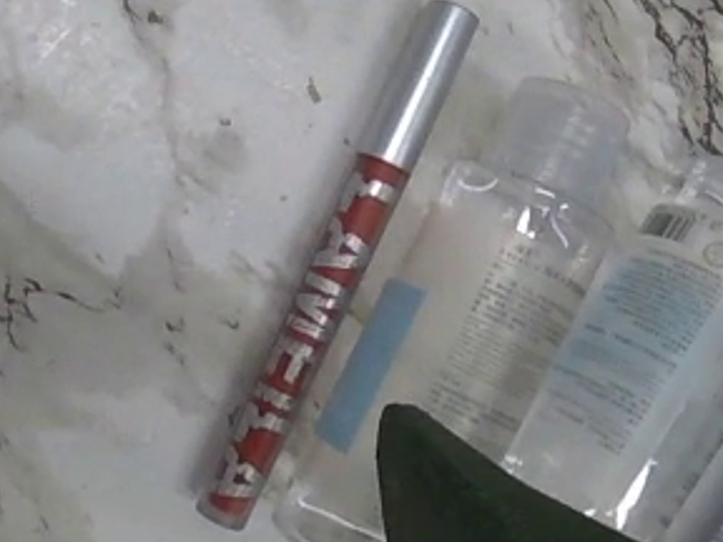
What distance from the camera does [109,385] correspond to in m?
0.230

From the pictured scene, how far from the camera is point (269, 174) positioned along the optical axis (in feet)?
0.778

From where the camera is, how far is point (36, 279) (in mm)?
223

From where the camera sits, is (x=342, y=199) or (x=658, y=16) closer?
(x=342, y=199)

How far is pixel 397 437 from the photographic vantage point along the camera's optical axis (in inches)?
5.42

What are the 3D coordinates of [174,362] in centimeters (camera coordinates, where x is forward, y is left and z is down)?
(23.4, 4.5, 2.2)

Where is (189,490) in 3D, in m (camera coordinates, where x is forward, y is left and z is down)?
(0.238, 0.043, 0.054)

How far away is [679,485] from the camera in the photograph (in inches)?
9.27

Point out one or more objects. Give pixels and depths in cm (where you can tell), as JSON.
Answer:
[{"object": "red tube", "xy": [352, 267], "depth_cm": 23.2}, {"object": "clear bottle", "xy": [468, 327]}]

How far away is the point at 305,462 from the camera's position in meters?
0.223

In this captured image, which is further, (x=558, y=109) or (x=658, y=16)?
(x=658, y=16)

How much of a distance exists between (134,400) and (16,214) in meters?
0.053

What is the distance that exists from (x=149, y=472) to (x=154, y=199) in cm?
6.7

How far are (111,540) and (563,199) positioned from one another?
5.19 inches

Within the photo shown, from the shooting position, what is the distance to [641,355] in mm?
232

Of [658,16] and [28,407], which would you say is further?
[658,16]

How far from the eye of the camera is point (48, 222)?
223 millimetres

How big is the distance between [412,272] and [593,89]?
0.075 meters
